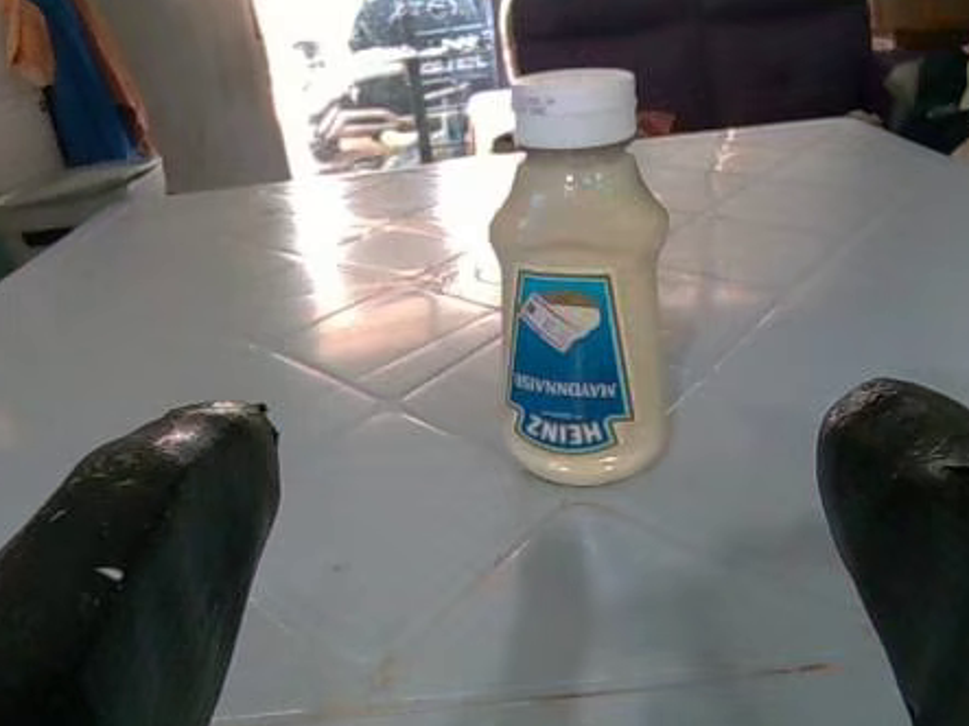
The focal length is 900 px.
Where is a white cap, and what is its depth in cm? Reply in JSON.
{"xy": [569, 106], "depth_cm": 27.2}
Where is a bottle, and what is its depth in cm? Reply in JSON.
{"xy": [578, 226], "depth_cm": 28.0}
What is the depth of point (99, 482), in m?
0.075
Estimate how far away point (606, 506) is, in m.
0.294
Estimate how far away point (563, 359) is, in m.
0.294
